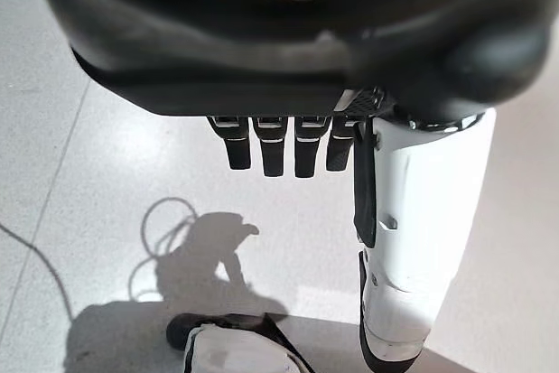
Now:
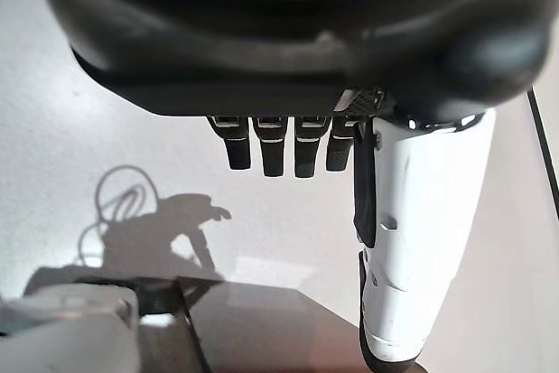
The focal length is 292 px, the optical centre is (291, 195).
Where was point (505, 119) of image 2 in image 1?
out of view
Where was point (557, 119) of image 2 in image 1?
out of view
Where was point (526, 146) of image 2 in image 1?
out of view
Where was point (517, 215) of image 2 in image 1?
out of view
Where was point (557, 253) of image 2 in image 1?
out of view
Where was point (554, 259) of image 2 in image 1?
out of view
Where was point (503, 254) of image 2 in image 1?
out of view
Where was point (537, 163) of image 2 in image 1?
out of view
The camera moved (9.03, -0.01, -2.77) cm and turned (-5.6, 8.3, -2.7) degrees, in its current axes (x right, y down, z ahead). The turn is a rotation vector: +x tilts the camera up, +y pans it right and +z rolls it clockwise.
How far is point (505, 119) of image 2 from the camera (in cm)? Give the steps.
Same point in image 1: out of view, so can't triangulate
Estimated depth ≈ 133.2 cm
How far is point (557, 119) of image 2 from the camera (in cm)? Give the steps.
Same point in image 1: out of view, so can't triangulate
Estimated depth ≈ 149.6 cm
